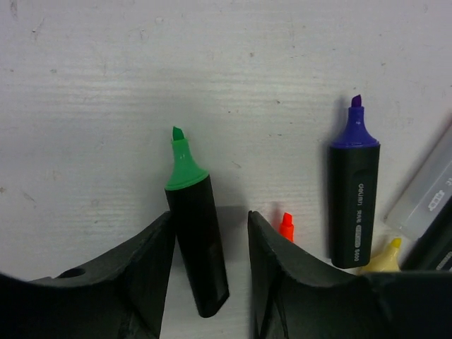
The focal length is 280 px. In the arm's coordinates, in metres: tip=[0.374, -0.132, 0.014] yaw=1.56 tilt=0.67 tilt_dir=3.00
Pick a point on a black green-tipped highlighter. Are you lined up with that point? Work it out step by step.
Black green-tipped highlighter: pixel (188, 186)
Spot straight below the gripper: (215, 217)
Error right in the image ≈ -0.013 m
Error up in the image ≈ 0.022 m
Image right, in the arm's axes = (cos(yaw), sin(yaw)) = (cos(1.56), sin(1.56)) = (0.011, 1.000)
Image up, in the arm's axes = (-sin(yaw), cos(yaw)) = (-1.000, 0.011)
Move = error right × image right + error up × image up = -0.013 × (0.011, 1.000) + 0.022 × (-1.000, 0.011) = (-0.022, -0.013) m
Target = tip + move = (0.374, -0.132) + (-0.022, -0.013) = (0.352, -0.145) m
Distance to move = √((-0.022)² + (-0.013)²) = 0.026 m
Lined up (within 0.02 m)? 0.026 ≥ 0.02, so no
